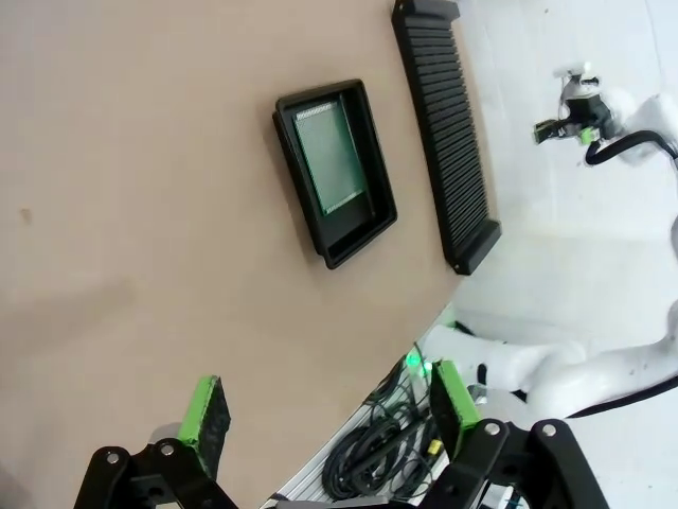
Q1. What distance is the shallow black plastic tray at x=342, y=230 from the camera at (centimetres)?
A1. 45.8 cm

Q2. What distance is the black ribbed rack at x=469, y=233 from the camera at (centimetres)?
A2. 68.7 cm

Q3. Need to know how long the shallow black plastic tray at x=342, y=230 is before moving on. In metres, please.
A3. 0.186 m

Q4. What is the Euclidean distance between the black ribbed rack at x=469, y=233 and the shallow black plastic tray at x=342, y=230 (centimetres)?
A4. 33.1 cm

